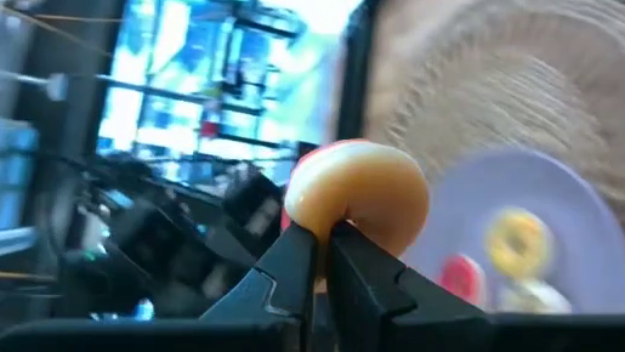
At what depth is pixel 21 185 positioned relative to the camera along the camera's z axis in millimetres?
3328

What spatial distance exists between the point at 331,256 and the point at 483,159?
268 millimetres

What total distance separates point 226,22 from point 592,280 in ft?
14.347

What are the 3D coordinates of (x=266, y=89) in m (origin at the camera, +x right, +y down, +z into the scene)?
(-0.497, -0.921, 4.154)

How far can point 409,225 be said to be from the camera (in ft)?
0.362

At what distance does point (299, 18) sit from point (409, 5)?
401.2 centimetres

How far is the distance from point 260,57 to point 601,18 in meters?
4.130

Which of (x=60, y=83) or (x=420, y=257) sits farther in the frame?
(x=60, y=83)

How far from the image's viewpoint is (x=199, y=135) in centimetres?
396.8

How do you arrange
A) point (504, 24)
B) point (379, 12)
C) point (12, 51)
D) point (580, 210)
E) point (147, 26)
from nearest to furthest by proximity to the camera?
point (580, 210), point (504, 24), point (379, 12), point (12, 51), point (147, 26)

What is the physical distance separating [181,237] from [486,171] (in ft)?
0.817

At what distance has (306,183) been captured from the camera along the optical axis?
3.93 inches

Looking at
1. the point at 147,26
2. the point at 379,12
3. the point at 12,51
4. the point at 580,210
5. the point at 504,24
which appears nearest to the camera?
the point at 580,210

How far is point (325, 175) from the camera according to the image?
0.326 feet

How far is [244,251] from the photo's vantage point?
0.280 meters

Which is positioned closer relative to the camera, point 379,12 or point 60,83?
point 379,12

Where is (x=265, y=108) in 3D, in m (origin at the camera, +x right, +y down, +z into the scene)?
(-0.507, -0.710, 4.129)

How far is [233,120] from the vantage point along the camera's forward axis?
4049 millimetres

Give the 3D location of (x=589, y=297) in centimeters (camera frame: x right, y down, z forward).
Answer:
(16.6, 7.3, 24.6)

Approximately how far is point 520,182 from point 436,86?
177 millimetres

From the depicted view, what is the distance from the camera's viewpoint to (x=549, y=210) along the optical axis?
283mm

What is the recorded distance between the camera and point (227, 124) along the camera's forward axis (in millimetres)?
4027

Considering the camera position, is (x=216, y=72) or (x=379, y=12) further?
(x=216, y=72)
